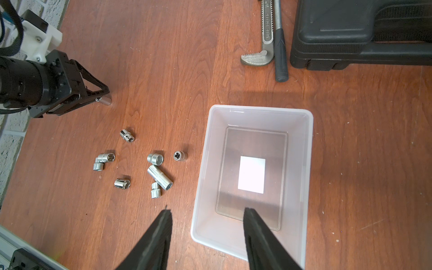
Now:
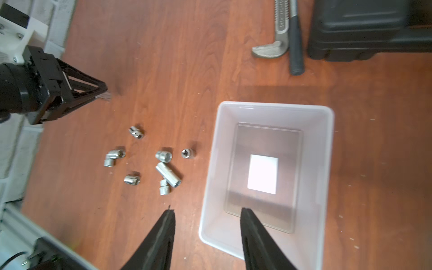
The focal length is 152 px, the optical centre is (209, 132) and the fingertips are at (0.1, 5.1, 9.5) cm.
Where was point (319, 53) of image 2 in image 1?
[301, 62]
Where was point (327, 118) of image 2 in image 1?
[308, 121]
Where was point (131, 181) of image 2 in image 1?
[121, 185]
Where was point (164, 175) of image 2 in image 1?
[156, 178]
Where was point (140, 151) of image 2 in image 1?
[130, 155]
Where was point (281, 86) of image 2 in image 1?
[268, 92]
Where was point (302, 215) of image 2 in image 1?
[288, 213]
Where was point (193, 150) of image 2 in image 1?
[184, 152]
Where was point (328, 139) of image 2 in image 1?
[309, 139]
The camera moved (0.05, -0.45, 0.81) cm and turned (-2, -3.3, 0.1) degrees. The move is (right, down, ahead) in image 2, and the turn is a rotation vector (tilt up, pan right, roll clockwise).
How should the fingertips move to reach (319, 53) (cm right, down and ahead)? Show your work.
Same point in image 1: (301, 62)
Lens distortion: small
Without the rotation = (301, 62) rotated by (2, 3.3, -0.1) degrees = (315, 52)
Shift in x = 315 - 319 = -4 px, too small to triangulate
Estimated depth ≈ 18.9 cm
Right of the camera ≈ 13.8 cm
Down from the camera ≈ -9.3 cm
Offset = (right, down, depth) - fingertips = (13.8, -9.3, 18.9) - (0.1, 5.1, 9.5) = (13.7, -14.4, 9.4) cm
Between the fingers? no
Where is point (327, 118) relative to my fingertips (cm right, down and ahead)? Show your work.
Same point in image 1: (308, 121)
Lens distortion: small
Without the rotation = (308, 121) rotated by (2, 3.3, -0.1) degrees = (321, 115)
Shift in x = 321 - 327 = -6 px, too small to triangulate
Estimated depth ≈ 14.0 cm
Right of the camera = (x - centre x) · depth / focal length = (327 - 209) · 14.0 / 152 = 10.9 cm
Down from the camera = (y - centre y) · depth / focal length = (118 - 132) · 14.0 / 152 = -1.3 cm
Offset = (right, down, depth) - fingertips = (10.9, -1.3, 14.0) - (0.1, 5.1, 9.5) = (10.8, -6.4, 4.5) cm
Between the fingers? no
